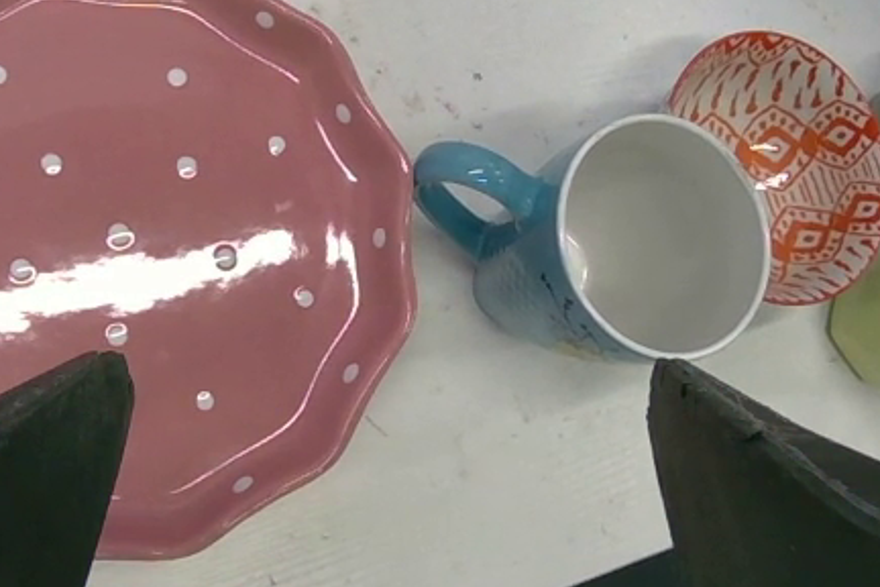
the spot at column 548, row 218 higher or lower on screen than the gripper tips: higher
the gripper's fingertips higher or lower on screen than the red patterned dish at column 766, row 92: lower
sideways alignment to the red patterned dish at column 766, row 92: 16.3 centimetres right
